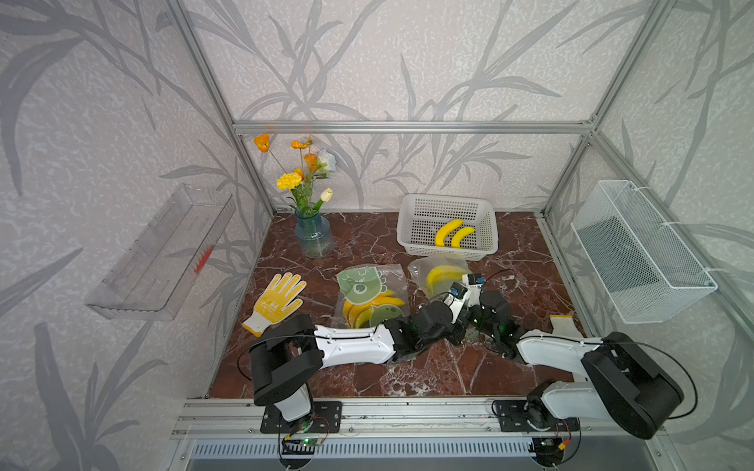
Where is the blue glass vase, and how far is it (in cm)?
(313, 235), 100.3 cm
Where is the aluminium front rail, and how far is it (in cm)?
(199, 417), 76.0 cm
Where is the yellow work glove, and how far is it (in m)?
(279, 300), 0.958 m
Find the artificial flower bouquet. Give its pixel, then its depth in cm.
(300, 182), 87.9 cm
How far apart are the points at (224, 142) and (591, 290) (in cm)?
134.6
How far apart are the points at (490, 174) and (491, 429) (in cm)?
85.3
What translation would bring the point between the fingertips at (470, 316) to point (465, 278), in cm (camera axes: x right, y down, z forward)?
-0.5, -9.6, 3.5
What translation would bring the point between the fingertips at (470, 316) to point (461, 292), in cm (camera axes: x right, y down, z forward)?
-4.7, -8.3, -10.3
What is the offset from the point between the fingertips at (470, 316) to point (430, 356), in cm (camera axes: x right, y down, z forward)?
-9.9, 14.0, 7.4
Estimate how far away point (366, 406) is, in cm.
77.6
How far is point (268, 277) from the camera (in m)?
1.030
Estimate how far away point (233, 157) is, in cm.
99.9
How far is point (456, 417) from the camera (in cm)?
76.3
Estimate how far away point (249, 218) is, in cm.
111.9
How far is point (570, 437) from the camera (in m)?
0.712
